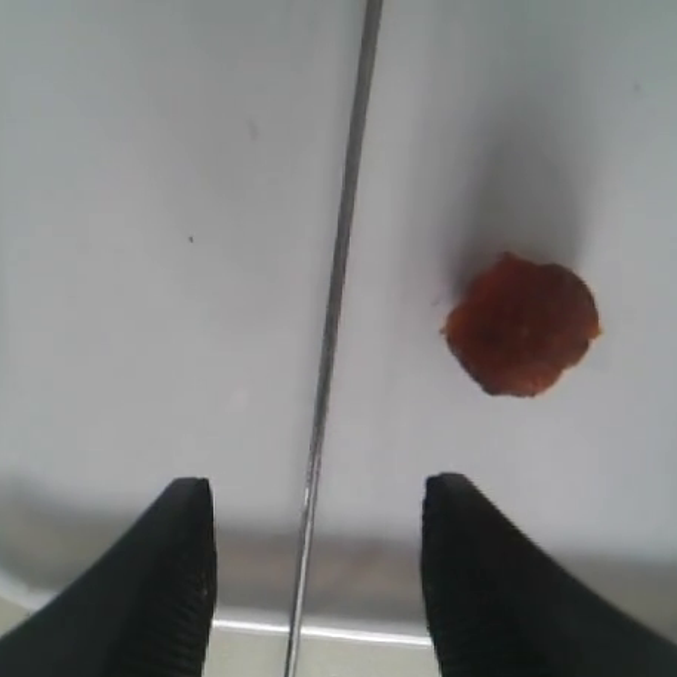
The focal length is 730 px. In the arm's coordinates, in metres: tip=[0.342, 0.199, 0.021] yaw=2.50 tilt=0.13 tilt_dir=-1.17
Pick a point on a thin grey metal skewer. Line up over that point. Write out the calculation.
Thin grey metal skewer: at (308, 529)
Where the gripper would land: (334, 444)
Offset right in the image ≈ -0.005 m
Offset up in the image ≈ -0.019 m
Image right, in the arm's axes = (cos(yaw), sin(yaw)) = (cos(2.50), sin(2.50)) = (-0.801, 0.598)
Image up, in the arm's axes = (-sin(yaw), cos(yaw)) = (-0.598, -0.801)
Move = offset right * image right + offset up * image up = -0.005 * (-0.801, 0.598) + (-0.019) * (-0.598, -0.801) = (0.015, 0.012) m
Goal = tip + move = (0.342, 0.199) + (0.015, 0.012) = (0.357, 0.211) m
Length of the move = sqrt(0.015^2 + 0.012^2) = 0.019 m
Already lined up (within 0.02 m)? 0.019 < 0.02, so yes
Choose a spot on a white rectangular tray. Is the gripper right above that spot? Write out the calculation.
White rectangular tray: at (114, 171)
Where the gripper would land: (334, 444)
Offset right in the image ≈ -0.044 m
Offset up in the image ≈ 0.054 m
Image right, in the arm's axes = (cos(yaw), sin(yaw)) = (cos(2.50), sin(2.50)) = (-0.801, 0.598)
Image up, in the arm's axes = (-sin(yaw), cos(yaw)) = (-0.598, -0.801)
Move = offset right * image right + offset up * image up = -0.044 * (-0.801, 0.598) + 0.054 * (-0.598, -0.801) = (0.003, -0.070) m
Goal = tip + move = (0.342, 0.199) + (0.003, -0.070) = (0.345, 0.129) m
Length of the move = sqrt(0.003^2 + (-0.070)^2) = 0.070 m
Lined up (within 0.02 m)? 0.070 >= 0.02, so no
